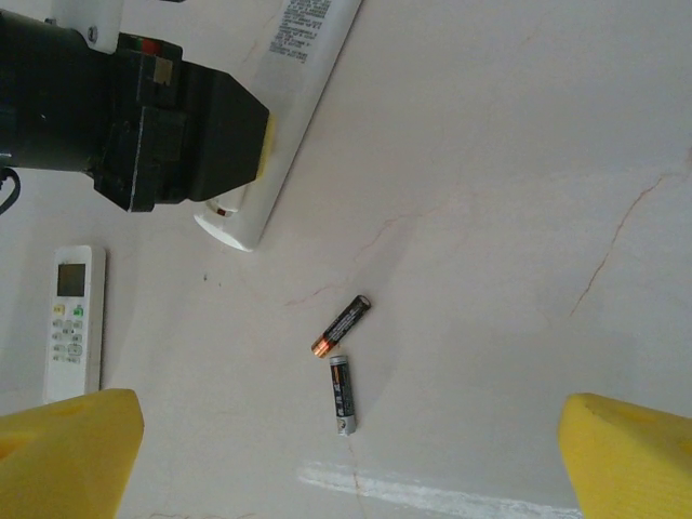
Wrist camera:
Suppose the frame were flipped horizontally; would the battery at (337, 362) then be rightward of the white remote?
No.
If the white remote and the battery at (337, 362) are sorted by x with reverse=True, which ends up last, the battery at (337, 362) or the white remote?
The white remote.
